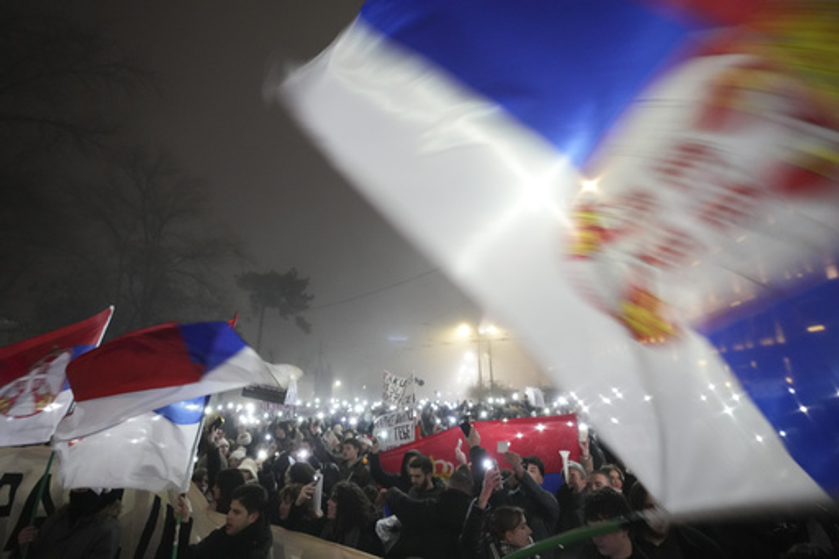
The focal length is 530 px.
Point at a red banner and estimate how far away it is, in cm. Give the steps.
Pixel: (495, 433)
Edges: (380, 456), (575, 435)
Apparent span = √((575 - 380)² + (456 - 435)²) = 196 px
True span ≈ 184.0 cm
Distance = focal length × true span / apparent span = 530 × 184.0 / 196 = 497.6 cm
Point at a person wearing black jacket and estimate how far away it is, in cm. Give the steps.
Pixel: (226, 536)
Edges: (158, 548), (267, 520)
Apparent span = √((267 - 158)² + (548 - 520)²) = 113 px
True span ≈ 64.7 cm
Distance = focal length × true span / apparent span = 530 × 64.7 / 113 = 303.5 cm
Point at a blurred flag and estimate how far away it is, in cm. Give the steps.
Pixel: (156, 374)
Edges: (59, 423), (253, 349)
Apparent span = √((253 - 59)² + (423 - 349)²) = 208 px
True span ≈ 118.3 cm
Distance = focal length × true span / apparent span = 530 × 118.3 / 208 = 301.4 cm
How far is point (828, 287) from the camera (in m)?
1.14
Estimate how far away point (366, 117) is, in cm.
155.7
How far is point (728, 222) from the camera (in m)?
1.23
